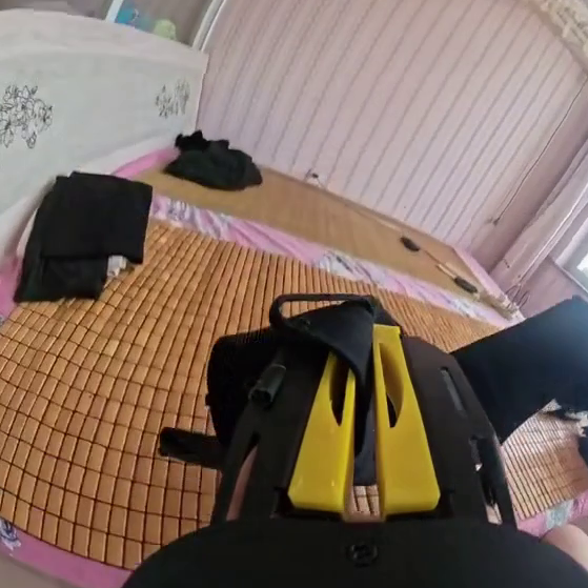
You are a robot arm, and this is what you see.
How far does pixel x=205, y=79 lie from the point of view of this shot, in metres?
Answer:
1.561 m
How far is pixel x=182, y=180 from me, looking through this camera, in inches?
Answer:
48.1 in
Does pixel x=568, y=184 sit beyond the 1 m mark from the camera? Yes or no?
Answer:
yes
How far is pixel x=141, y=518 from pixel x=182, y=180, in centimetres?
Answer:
122.8 cm
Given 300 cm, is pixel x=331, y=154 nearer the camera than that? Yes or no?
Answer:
yes
